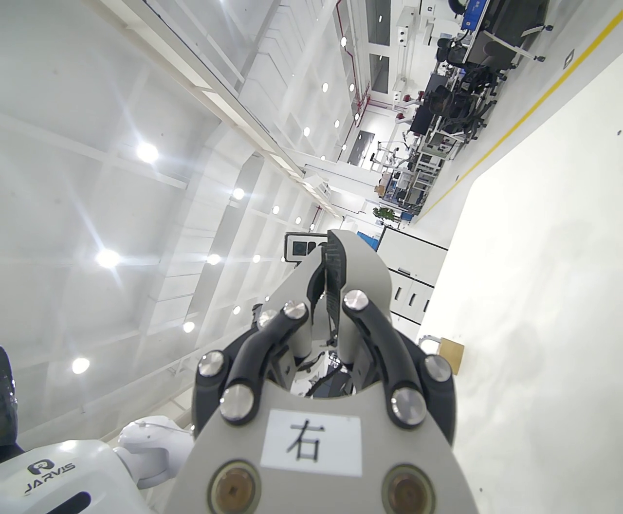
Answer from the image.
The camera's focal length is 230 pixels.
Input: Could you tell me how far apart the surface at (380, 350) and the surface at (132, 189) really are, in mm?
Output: Around 4035 mm, point to point.
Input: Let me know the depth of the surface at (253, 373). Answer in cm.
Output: Approximately 7 cm.
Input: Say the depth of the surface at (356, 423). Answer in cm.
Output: I'd estimate 6 cm.
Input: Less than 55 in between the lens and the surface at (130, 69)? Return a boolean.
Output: False
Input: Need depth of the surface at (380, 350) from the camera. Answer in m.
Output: About 0.08 m from the camera.
